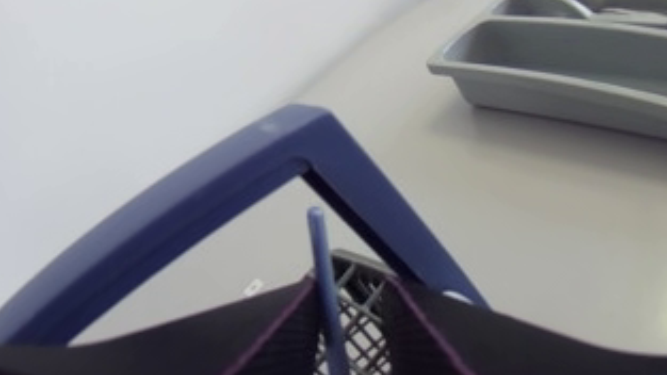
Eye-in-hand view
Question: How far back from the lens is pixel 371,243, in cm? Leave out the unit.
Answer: 11.0

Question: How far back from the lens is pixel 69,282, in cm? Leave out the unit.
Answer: 7.3

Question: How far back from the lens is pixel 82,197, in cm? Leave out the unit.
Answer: 57.9

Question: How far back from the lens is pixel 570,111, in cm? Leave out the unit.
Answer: 34.8

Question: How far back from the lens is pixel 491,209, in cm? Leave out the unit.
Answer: 34.1

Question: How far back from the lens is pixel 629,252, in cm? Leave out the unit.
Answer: 25.0

